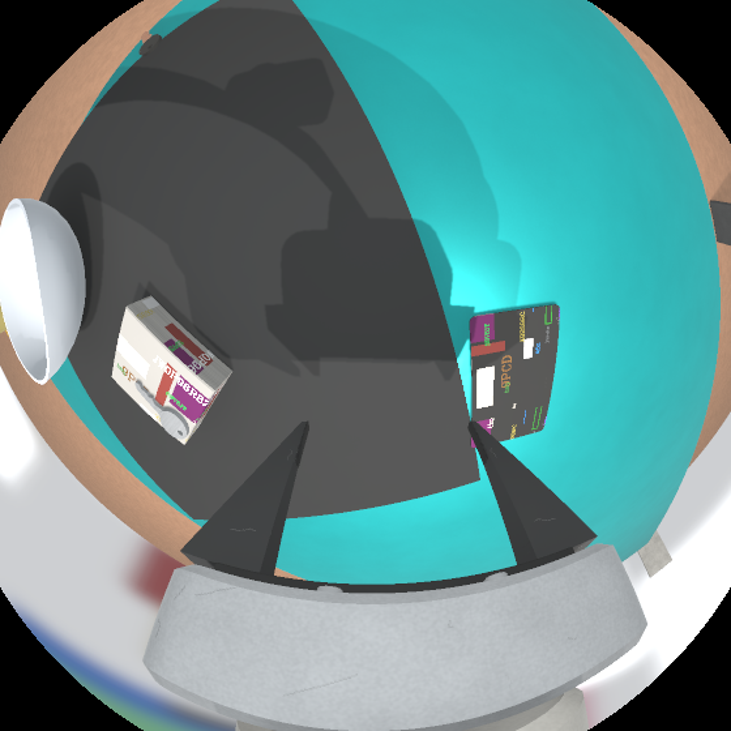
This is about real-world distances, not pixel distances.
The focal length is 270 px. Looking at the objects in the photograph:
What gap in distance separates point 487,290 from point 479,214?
3.6 cm

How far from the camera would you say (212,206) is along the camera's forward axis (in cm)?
9.6

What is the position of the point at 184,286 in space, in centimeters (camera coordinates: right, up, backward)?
(-9.6, 4.2, -11.4)

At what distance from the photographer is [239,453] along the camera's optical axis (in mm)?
166

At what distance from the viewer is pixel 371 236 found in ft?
0.340

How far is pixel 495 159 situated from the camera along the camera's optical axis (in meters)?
0.084

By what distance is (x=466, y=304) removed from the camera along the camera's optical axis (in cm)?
11.7

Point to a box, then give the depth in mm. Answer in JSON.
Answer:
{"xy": [166, 364], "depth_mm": 110}

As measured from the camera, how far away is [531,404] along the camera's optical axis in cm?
13.8

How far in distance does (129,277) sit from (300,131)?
128mm

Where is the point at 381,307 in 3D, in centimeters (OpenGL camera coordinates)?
(0.7, 2.6, -11.8)

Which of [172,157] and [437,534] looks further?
[437,534]

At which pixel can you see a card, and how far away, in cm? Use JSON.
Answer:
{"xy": [513, 370], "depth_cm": 12.8}

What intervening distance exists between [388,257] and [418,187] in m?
0.035

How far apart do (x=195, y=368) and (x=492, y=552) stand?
0.354 m

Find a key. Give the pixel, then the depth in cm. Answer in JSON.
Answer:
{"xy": [166, 415], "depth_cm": 12.2}

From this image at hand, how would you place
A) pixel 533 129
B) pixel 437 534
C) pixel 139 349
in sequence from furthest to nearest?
pixel 437 534, pixel 139 349, pixel 533 129

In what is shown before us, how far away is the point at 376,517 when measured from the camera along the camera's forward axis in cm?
19.6

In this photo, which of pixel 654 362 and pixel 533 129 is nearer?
pixel 533 129

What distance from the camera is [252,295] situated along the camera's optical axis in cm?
11.7
